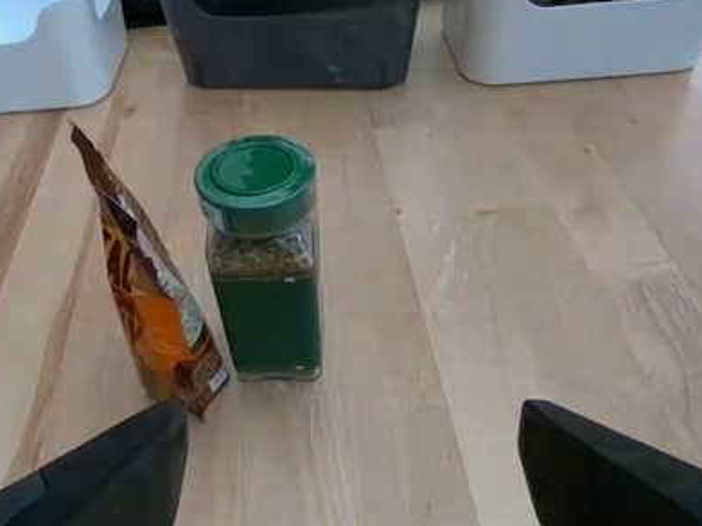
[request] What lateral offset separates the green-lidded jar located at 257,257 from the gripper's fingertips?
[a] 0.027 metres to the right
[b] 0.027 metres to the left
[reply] b
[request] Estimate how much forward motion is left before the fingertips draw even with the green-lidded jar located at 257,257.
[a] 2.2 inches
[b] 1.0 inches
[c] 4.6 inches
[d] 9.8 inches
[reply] c
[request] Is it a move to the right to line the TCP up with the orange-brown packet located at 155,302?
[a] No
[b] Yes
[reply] a
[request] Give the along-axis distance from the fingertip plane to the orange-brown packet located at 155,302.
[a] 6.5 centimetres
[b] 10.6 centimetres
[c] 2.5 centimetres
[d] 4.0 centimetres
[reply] b
